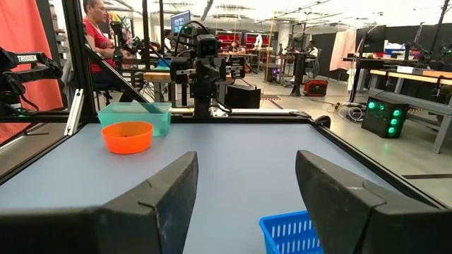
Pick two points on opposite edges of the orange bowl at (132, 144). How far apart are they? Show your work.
Actual size ≈ 10.2 cm
Edges: (104, 137), (151, 137)
Size in the image = 151 − 104 = 47 px
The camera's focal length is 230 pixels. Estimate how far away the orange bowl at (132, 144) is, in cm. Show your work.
Depth = focal length × actual size / size in the image = 230 × 10.2 / 47 = 49.9 cm
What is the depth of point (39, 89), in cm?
258.8
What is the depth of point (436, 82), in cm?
234.6
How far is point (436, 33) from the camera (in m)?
2.887
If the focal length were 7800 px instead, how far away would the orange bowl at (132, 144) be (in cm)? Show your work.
Depth = focal length × actual size / size in the image = 7800 × 10.2 / 47 = 1692.8 cm
